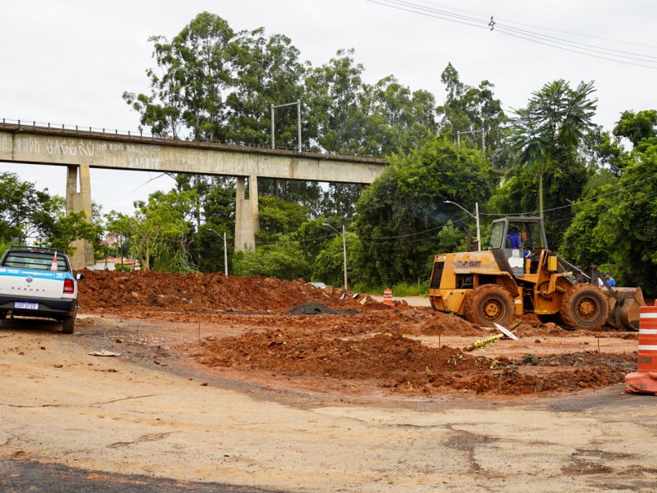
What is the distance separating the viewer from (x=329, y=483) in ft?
20.8

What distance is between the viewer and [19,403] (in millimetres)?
9446

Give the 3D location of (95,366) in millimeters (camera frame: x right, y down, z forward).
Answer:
(-4106, 2118, 13442)

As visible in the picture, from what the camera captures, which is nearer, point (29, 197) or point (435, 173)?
point (29, 197)

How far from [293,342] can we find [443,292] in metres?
8.44

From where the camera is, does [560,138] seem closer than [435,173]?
Yes

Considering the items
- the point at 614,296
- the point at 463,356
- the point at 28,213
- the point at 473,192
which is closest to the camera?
the point at 463,356

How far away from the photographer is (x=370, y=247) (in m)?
69.6

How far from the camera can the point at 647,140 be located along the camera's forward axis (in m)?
46.5

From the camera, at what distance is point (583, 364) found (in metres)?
14.4

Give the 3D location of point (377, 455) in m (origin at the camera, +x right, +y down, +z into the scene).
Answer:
(0.47, 2.03, 7.42)

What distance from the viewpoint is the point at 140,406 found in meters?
9.76

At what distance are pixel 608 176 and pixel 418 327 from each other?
115 feet

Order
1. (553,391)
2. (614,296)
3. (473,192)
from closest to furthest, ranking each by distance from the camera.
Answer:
(553,391)
(614,296)
(473,192)

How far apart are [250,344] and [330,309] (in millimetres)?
14632

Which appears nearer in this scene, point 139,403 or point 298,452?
point 298,452

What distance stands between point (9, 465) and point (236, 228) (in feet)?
210

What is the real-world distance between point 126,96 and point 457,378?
73.0 meters

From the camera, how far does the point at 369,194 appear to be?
69145 millimetres

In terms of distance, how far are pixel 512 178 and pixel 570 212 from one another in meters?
5.42

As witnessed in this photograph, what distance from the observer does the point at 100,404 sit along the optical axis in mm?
9798

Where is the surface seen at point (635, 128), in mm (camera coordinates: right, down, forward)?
(20490, -7873, 51529)

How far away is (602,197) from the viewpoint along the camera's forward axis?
4667 cm
